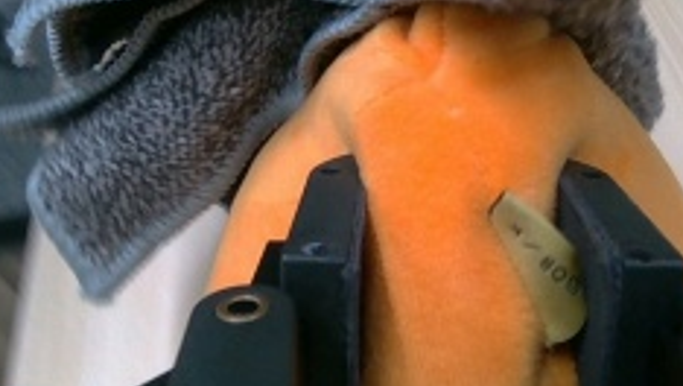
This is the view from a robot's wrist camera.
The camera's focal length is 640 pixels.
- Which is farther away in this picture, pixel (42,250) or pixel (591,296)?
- pixel (42,250)
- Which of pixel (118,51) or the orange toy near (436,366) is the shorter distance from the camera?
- the orange toy near (436,366)
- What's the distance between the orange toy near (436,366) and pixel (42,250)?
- about 0.204 m
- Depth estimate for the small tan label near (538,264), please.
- about 0.079 m
